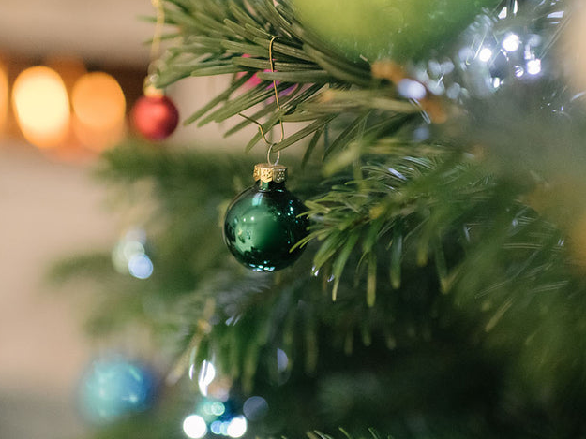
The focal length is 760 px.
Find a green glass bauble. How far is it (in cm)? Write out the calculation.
Location: (265, 223)
Opposite edges: (261, 270), (270, 164)
Size in pixels = √((270 - 261)² + (270 - 164)²) = 106 px
True size ≈ 3.5 cm
Distance = focal length × true size / size in pixels = 760 × 3.5 / 106 = 25.1 cm
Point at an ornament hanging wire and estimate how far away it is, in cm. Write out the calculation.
Location: (277, 105)
Opposite edges: (271, 37), (273, 164)
Size in pixels = √((273 - 271)² + (164 - 37)²) = 127 px
True size ≈ 4.3 cm
Distance = focal length × true size / size in pixels = 760 × 4.3 / 127 = 25.7 cm
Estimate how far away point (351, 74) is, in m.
0.247
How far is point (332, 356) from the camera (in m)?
0.383
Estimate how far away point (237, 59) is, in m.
0.256
